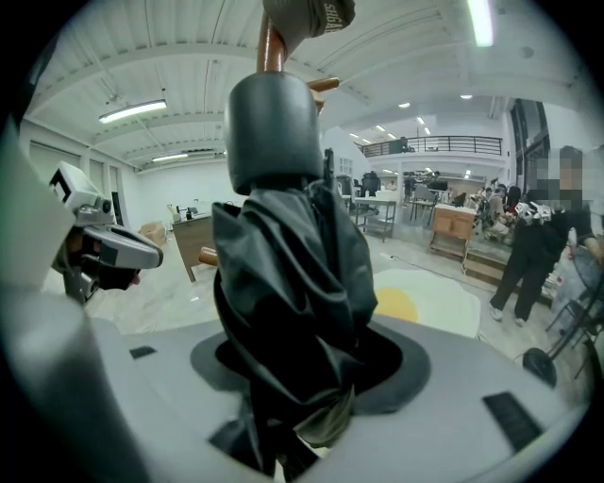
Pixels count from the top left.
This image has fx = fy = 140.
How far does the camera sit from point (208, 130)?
Somewhere near 2.74 metres.
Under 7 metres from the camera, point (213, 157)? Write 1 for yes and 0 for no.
1
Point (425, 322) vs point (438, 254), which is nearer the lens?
Looks like point (425, 322).
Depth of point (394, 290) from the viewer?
0.95 metres or so.
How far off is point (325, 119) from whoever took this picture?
About 2.90 metres.
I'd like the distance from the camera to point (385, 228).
Estimated at 2.40 metres.
